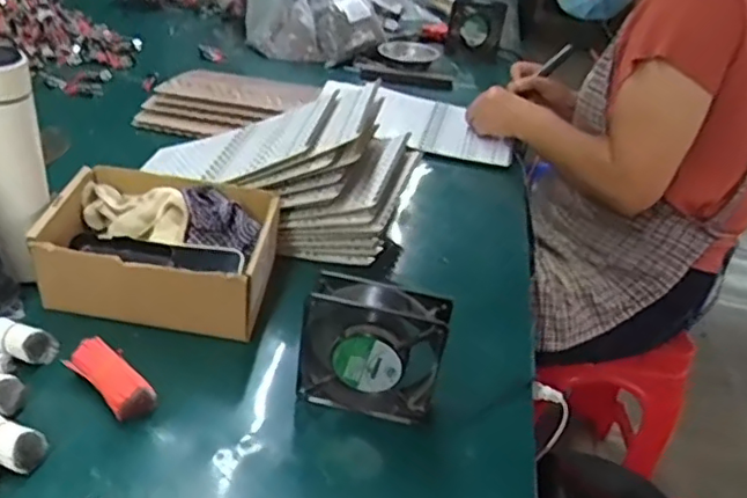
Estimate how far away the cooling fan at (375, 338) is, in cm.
60.1
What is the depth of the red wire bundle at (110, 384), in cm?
60.7
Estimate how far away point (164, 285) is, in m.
0.670
